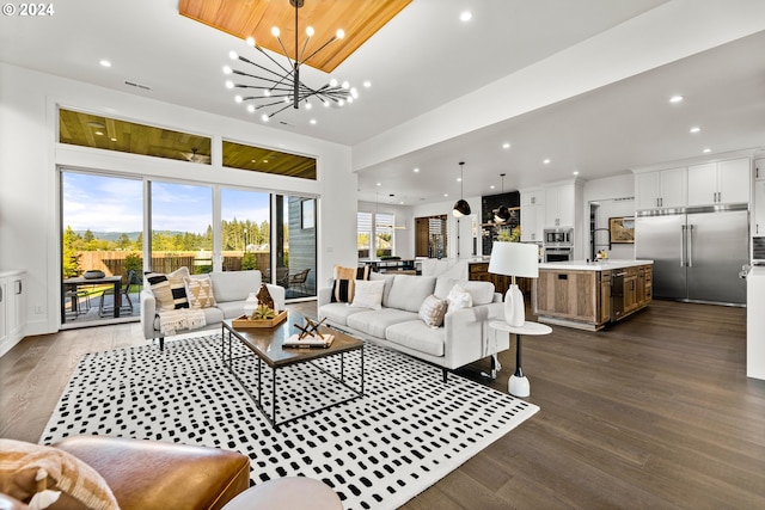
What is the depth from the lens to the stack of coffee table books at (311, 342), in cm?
250.2
